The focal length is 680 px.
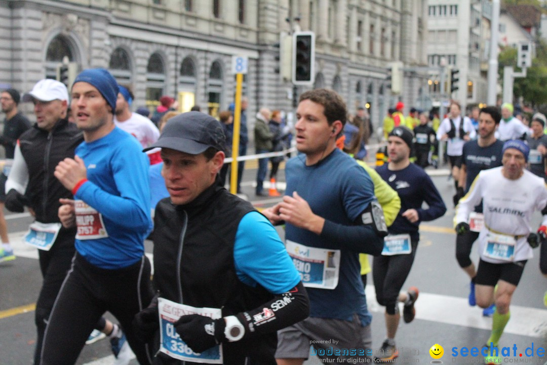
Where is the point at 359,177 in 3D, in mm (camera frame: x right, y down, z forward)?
(446, -28, 3541)

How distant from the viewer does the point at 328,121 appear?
3688 millimetres

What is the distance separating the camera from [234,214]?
8.28 ft

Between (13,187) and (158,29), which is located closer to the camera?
(13,187)

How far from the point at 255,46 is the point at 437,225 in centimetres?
3099

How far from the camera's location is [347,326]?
355 centimetres

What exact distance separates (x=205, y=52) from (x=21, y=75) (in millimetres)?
13775

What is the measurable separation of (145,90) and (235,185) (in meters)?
22.1

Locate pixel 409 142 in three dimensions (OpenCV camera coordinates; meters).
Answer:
(1.19, -0.35, 5.93)

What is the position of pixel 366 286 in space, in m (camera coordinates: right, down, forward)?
(1.05, 1.17, 7.65)

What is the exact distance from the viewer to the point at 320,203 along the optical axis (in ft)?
11.8

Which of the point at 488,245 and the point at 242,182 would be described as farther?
the point at 242,182

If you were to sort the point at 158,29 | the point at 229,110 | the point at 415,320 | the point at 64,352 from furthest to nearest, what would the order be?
the point at 158,29 > the point at 229,110 > the point at 415,320 > the point at 64,352

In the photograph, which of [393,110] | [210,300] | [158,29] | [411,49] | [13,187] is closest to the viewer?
[210,300]

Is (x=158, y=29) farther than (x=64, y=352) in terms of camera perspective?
Yes

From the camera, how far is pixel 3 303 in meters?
6.50

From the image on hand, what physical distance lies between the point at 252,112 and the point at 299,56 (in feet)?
92.5

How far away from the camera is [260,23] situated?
42406 millimetres

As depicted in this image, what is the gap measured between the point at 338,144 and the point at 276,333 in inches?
78.6

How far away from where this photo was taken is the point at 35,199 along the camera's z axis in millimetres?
4566

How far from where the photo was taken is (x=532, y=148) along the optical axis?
10.8 meters

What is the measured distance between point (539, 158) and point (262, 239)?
8773mm

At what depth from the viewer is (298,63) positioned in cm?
1295
